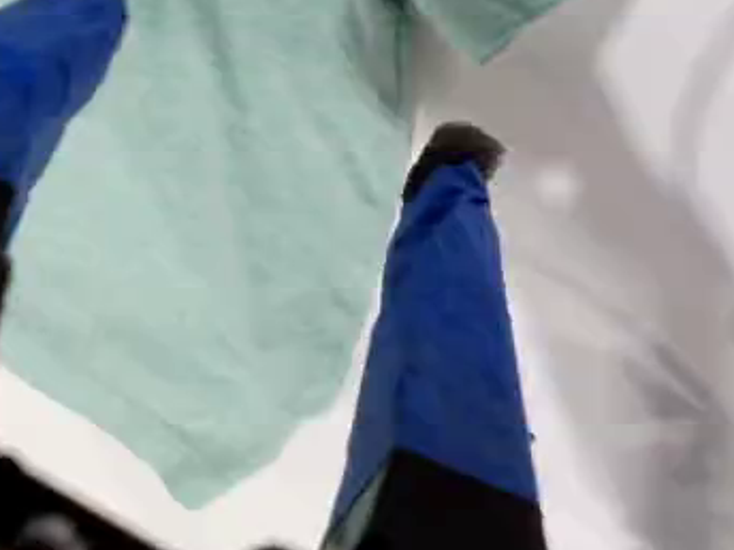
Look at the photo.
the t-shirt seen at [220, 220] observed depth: 14.1 inches
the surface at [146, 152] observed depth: 14.1 inches
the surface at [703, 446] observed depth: 12.1 inches
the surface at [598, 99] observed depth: 11.2 inches
